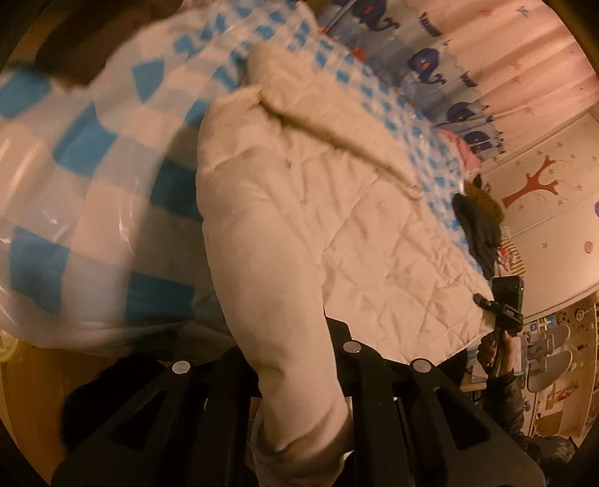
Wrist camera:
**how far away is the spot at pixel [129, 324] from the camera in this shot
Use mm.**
131 mm

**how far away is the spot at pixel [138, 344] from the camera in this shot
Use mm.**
141 mm

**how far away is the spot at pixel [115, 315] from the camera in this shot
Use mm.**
122 mm

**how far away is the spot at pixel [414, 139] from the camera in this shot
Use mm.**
844 mm

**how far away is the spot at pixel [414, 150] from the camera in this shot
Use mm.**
815 mm

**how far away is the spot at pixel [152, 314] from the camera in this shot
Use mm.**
144 mm

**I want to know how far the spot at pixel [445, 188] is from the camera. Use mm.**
851 mm

